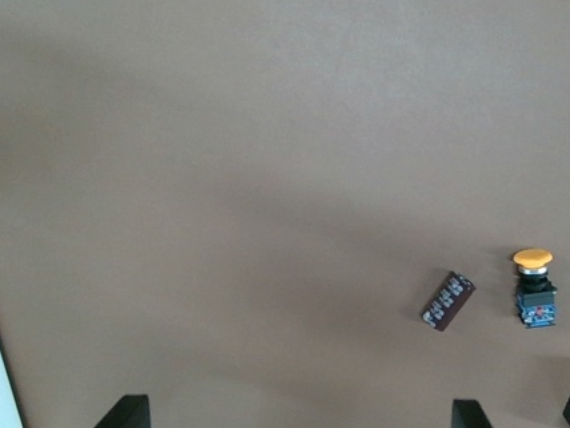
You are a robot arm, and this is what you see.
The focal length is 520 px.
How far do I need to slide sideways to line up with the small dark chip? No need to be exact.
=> 140 millimetres right.
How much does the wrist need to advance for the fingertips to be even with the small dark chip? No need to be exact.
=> 382 millimetres in the pointing direction.
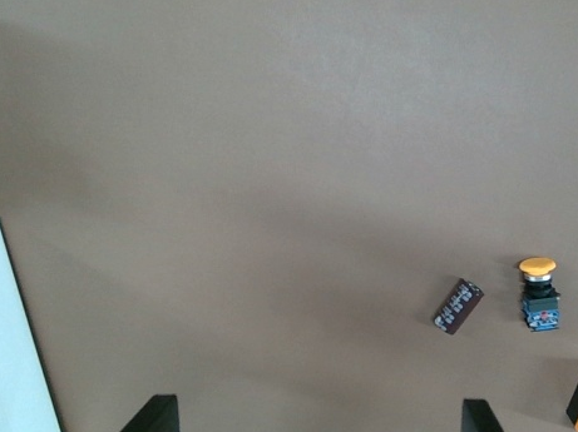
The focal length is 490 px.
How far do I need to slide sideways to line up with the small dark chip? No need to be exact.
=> 135 millimetres right.
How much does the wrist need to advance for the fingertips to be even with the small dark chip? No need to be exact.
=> 381 millimetres in the pointing direction.
